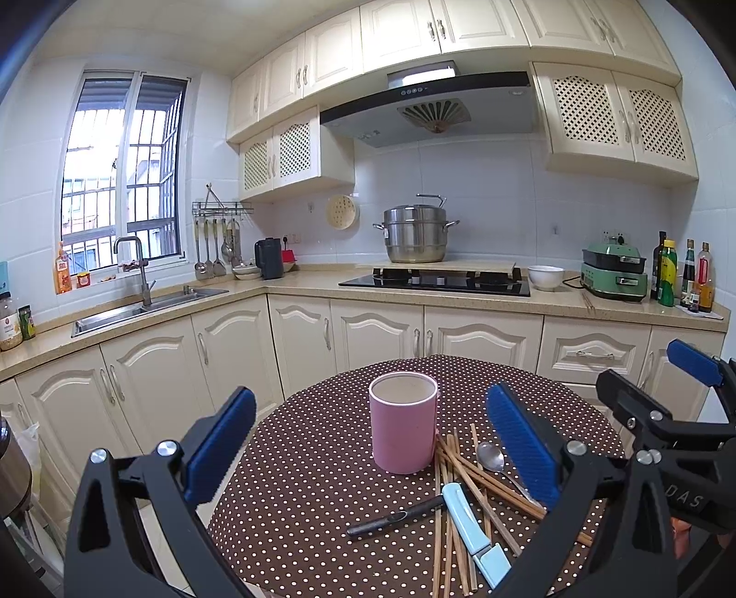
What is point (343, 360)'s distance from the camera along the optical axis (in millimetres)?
1239

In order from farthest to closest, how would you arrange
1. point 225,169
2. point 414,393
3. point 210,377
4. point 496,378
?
point 225,169
point 210,377
point 496,378
point 414,393

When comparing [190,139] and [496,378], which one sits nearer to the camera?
[496,378]

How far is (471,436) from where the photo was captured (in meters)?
0.352

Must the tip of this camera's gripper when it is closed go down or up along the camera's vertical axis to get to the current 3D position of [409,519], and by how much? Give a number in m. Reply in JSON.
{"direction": "down", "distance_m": 0.181}

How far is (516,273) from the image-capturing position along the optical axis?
3.533 feet

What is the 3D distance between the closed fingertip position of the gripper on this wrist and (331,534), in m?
0.210

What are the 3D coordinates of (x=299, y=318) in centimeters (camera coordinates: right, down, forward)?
(-33.4, 4.6, 130.6)

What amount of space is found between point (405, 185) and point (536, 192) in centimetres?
72.0

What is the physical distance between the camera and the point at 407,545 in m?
0.199

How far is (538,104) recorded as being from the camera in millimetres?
790

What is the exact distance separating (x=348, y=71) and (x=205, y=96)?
108.0 centimetres

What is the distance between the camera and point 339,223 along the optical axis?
5.668 ft

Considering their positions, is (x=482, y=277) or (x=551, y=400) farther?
(x=482, y=277)

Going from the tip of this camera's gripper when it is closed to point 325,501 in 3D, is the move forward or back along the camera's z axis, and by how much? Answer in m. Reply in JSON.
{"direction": "forward", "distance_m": 0.127}

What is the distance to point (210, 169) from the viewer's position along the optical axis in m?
1.486

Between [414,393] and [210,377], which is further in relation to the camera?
[210,377]

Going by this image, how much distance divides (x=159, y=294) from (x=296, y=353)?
34.14 inches

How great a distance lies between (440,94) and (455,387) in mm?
1012

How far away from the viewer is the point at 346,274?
1.505 m

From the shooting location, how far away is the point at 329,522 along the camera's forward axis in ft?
0.756

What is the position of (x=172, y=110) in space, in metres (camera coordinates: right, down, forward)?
(-1.338, -1.338, 1.206)

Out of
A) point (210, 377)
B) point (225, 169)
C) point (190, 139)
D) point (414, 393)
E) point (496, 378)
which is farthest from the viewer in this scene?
point (225, 169)

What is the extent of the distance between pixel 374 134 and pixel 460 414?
139.2cm

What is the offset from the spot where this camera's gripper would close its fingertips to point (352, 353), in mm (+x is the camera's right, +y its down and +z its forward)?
(-79, 158, 1075)

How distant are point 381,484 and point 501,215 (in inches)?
54.04

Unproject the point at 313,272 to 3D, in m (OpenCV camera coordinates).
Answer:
(-0.356, -0.225, 1.724)
